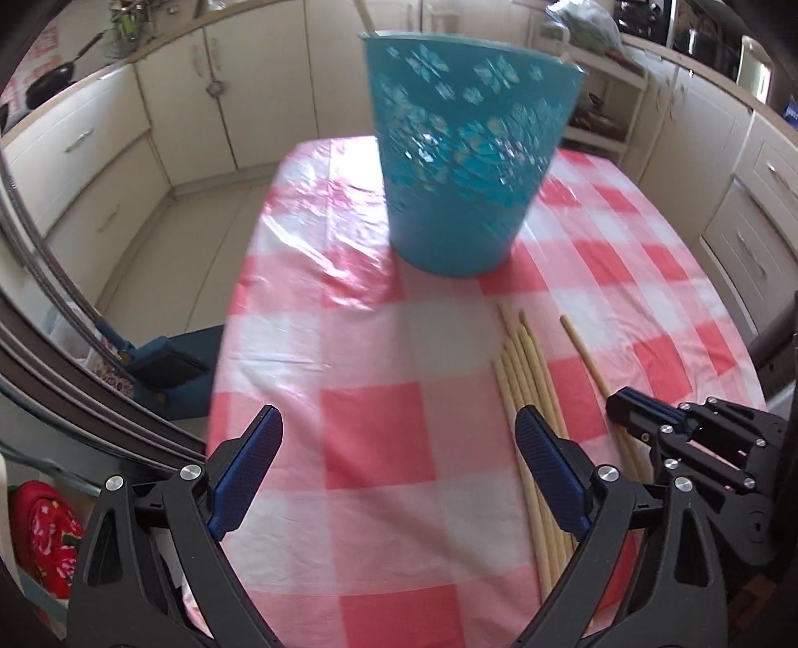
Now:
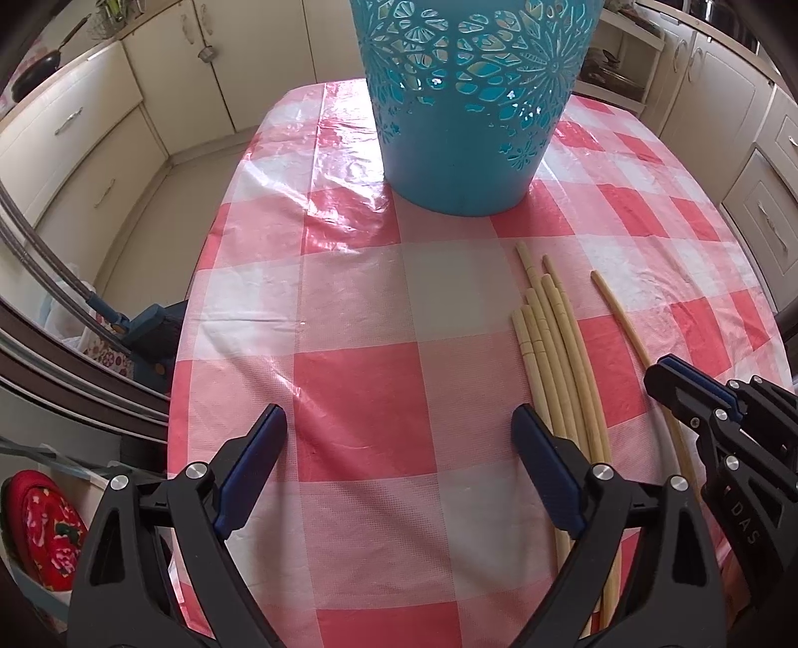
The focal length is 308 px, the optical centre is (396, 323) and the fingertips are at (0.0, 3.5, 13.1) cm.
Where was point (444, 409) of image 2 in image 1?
[441, 432]
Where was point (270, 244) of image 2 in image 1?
[295, 297]
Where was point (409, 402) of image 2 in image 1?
[414, 427]
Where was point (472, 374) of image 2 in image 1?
[463, 405]
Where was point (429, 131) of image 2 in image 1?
[431, 212]
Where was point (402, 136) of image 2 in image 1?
[408, 213]
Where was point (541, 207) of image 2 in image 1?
[520, 265]
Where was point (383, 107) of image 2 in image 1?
[393, 188]
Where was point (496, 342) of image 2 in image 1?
[481, 380]
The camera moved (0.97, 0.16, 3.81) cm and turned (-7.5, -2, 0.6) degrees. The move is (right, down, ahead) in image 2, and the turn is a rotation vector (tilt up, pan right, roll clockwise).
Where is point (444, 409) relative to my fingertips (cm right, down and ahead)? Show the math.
Same point in image 1: (441, 432)
Lens distortion: too large to triangulate
Depth ≈ 11.9 cm
Right of the camera = (x − centre x) × depth / focal length = (444 − 396) × 11.9 / 308 = 1.9 cm
Down from the camera = (y − centre y) × depth / focal length = (409 − 323) × 11.9 / 308 = 3.3 cm
Offset = (right, down, depth) − fingertips = (1.9, 3.3, 11.9) − (0.0, 3.5, 13.1) = (1.9, -0.2, -1.2) cm
Would the fingertips close on that exact spot? yes
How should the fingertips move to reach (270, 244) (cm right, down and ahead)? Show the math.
Same point in image 1: (295, 297)
Lens distortion: too large to triangulate
Depth ≈ 16.1 cm
Right of the camera ≈ -7.2 cm
Down from the camera ≈ -4.5 cm
Offset = (right, down, depth) − fingertips = (-7.2, -4.5, 16.1) − (0.0, 3.5, 13.1) = (-7.2, -8.0, 3.0) cm
Would the fingertips close on that exact spot? no
